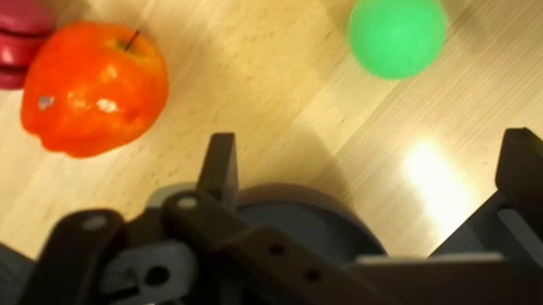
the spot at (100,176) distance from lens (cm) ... 37.7
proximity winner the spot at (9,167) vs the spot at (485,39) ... spot at (485,39)
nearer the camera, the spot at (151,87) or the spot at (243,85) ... spot at (151,87)
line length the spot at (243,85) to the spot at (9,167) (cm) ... 19.2
